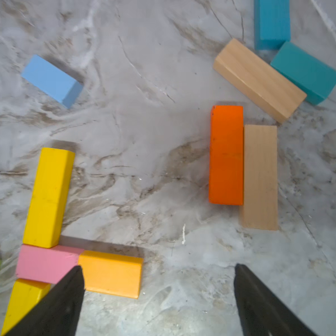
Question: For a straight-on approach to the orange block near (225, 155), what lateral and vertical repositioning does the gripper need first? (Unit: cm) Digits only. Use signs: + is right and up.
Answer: (+6.1, +1.8)

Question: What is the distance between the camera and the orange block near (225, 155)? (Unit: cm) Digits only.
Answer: 17.9

